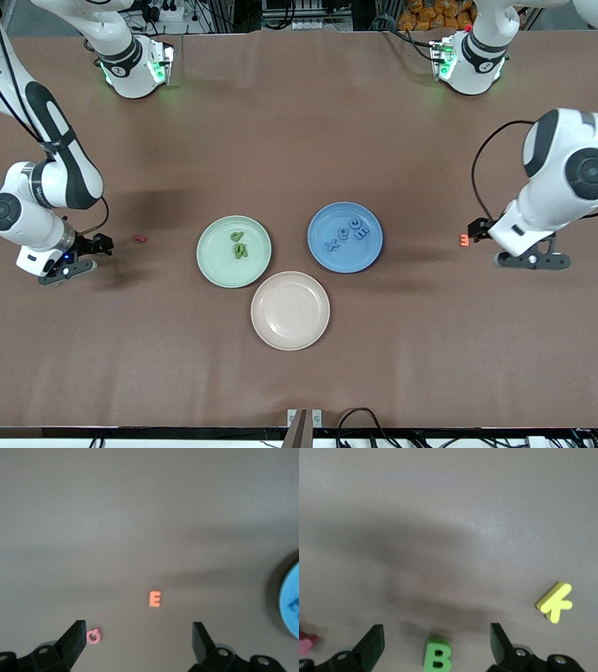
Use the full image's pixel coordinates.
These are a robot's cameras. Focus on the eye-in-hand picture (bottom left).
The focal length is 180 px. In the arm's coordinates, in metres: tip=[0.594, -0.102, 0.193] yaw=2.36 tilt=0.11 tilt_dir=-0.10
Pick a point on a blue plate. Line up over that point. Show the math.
Blue plate: at (290, 604)
Spot straight below the gripper: (154, 577)
Gap right in the image ≈ 0.259 m
Gap up in the image ≈ -0.052 m
Image right, in the arm's axes = (cos(yaw), sin(yaw)) = (cos(2.36), sin(2.36)) = (-0.710, 0.704)
Image up, in the arm's axes = (-sin(yaw), cos(yaw)) = (-0.704, -0.710)
Move = gap right · image right + gap up · image up = 0.259 · (-0.710, 0.704) + (-0.052) · (-0.704, -0.710) = (-0.147, 0.219) m
New position = tip + move = (0.594, -0.102) + (-0.147, 0.219) = (0.447, 0.117) m
Distance to move = √((-0.147)² + 0.219²) = 0.264 m
Lined up already (within 0.02 m)? 0.264 ≥ 0.02, so no
